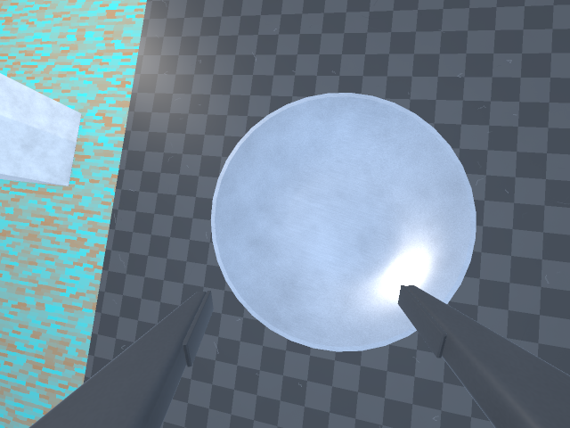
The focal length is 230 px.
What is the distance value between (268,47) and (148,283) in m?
0.257

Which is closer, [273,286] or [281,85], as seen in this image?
[273,286]

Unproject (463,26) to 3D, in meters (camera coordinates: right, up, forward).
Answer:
(0.154, 0.161, 0.196)

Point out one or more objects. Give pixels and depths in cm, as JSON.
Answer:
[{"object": "bowl", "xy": [341, 219], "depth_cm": 19.4}]

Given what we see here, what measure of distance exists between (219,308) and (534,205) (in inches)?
10.73

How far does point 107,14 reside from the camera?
1.381m

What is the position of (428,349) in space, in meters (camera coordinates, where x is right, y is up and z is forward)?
(0.114, -0.107, 0.180)

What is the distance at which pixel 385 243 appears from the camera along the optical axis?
187mm

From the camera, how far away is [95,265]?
125.4cm

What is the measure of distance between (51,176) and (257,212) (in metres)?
1.625

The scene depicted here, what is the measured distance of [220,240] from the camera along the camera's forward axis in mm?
173

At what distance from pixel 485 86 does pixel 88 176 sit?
67.50 inches

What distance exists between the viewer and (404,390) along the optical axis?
180 millimetres

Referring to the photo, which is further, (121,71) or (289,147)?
(121,71)

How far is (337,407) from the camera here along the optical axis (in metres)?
0.187

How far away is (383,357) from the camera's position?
18.5 centimetres

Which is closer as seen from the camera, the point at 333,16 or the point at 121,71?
the point at 333,16

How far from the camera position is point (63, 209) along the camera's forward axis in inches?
51.79
